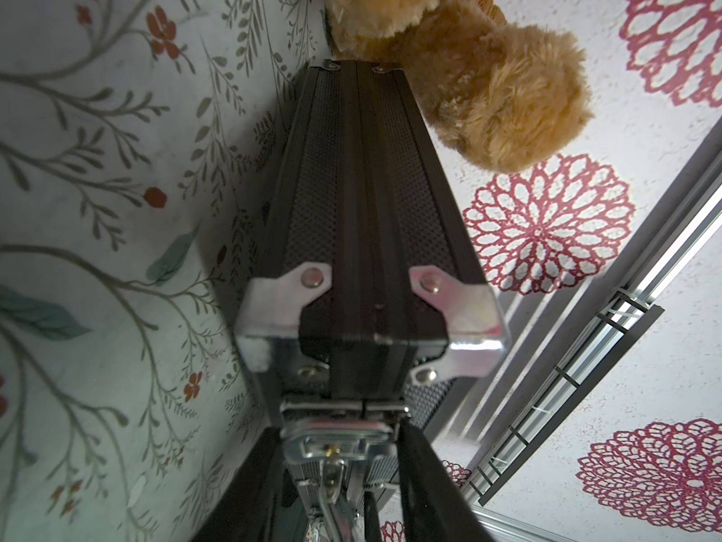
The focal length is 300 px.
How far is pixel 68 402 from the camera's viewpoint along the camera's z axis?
0.081 meters

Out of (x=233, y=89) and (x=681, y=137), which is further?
(x=681, y=137)

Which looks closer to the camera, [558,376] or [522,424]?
[558,376]

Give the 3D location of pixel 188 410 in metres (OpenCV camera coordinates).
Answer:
(-0.080, 0.061, 0.138)

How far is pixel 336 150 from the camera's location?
0.119m

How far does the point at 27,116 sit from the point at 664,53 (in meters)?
0.462

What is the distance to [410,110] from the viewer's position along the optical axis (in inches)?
5.78

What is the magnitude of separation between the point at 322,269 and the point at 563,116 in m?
0.144

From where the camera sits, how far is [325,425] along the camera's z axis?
0.084 metres

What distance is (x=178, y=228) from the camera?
108 millimetres

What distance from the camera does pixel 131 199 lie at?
8.7 centimetres

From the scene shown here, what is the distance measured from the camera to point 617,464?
0.661m

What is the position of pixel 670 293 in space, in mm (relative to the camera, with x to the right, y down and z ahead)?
(431, 29, 443)

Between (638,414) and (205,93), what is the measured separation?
0.792 meters

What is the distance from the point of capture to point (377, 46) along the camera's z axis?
191 mm

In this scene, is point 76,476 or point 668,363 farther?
point 668,363

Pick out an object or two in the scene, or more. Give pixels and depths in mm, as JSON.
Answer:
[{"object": "silver latch", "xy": [339, 436], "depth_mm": 86}]

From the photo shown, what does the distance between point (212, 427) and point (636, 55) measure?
46.8 cm
